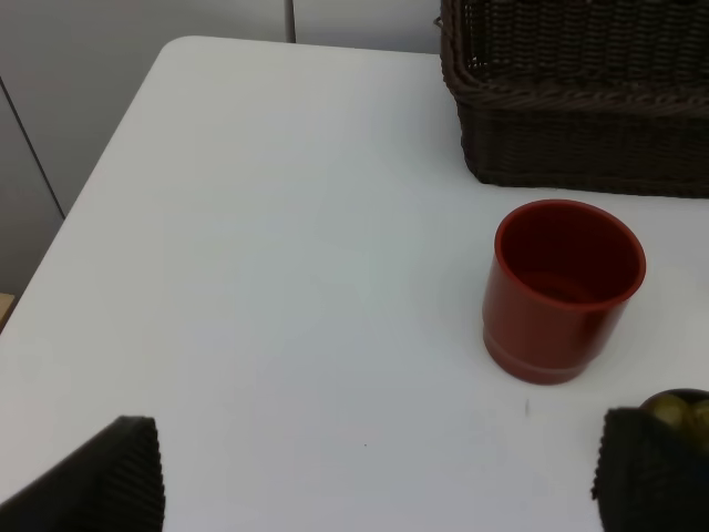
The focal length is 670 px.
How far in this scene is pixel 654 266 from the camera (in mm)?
473

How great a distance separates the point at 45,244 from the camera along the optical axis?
0.938 meters

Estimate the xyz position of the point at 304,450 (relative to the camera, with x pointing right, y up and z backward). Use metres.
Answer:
(-0.032, -0.101, -0.378)

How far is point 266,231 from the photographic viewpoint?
0.483m

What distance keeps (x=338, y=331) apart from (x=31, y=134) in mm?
540

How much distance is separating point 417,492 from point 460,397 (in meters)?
0.065

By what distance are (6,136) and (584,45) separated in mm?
638

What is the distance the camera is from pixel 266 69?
60.7 cm

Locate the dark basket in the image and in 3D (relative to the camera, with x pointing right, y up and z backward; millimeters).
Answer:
[576,100], at (138, 108, -432)

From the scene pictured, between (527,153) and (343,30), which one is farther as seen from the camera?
(343,30)

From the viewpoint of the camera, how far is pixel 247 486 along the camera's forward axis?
36.4 centimetres

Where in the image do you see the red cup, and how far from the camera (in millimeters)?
(564,288), 435 millimeters

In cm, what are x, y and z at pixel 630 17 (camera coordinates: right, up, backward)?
(22.5, 21.0, -56.5)

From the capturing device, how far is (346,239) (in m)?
0.481

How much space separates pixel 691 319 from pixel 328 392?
0.243 meters

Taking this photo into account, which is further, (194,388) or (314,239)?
(314,239)

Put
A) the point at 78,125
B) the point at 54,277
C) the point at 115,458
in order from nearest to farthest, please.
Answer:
the point at 115,458 < the point at 54,277 < the point at 78,125

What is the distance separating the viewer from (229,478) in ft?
1.201

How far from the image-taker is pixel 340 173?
1.724 feet
